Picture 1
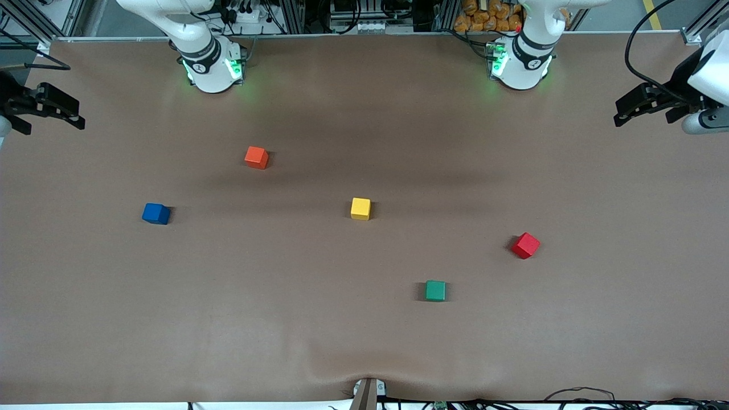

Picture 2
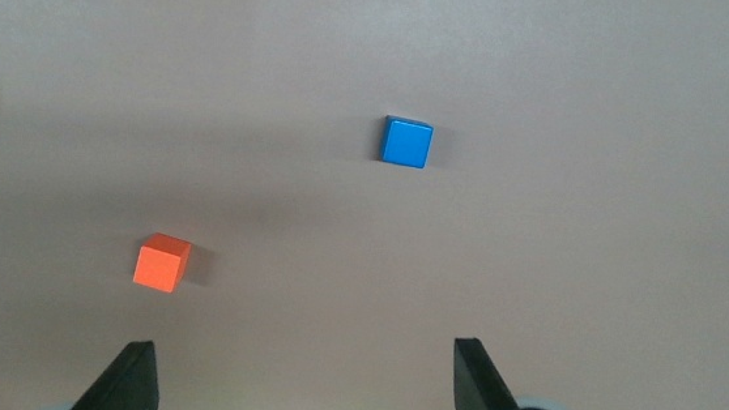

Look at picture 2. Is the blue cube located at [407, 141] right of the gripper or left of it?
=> right
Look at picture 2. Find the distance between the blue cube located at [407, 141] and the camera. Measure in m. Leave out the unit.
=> 0.584
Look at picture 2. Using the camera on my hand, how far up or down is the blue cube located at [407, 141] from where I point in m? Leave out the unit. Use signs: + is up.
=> 0.036
